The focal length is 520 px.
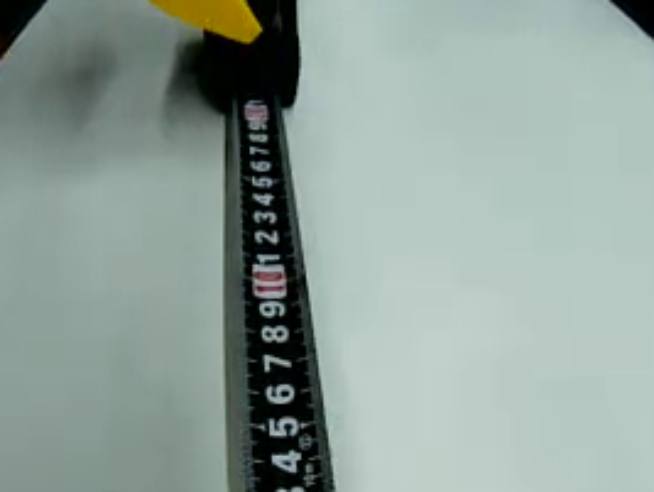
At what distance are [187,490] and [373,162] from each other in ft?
0.511

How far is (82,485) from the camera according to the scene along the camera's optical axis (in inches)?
5.34

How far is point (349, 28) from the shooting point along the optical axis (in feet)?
1.034

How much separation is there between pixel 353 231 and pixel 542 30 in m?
0.253

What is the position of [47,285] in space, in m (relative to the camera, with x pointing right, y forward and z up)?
(-0.110, 0.185, -0.012)

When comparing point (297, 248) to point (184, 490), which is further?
point (297, 248)

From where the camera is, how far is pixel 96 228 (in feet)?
0.667

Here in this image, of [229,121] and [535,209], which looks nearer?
[535,209]

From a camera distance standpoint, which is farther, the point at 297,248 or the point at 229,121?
the point at 229,121

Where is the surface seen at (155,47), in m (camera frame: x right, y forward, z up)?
(-0.107, 0.305, 0.131)

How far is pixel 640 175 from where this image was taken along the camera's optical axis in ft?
0.784

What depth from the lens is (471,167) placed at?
0.756 ft

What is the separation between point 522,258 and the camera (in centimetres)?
19.8

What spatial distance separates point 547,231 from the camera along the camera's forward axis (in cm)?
20.8

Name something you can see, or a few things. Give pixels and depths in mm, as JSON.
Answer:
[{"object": "numbered blade", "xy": [280, 414], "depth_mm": 126}, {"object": "case", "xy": [280, 62], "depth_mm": 237}]

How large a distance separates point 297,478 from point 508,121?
21.4 cm

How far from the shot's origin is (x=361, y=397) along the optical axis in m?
0.159

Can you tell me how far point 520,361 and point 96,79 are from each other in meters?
0.275
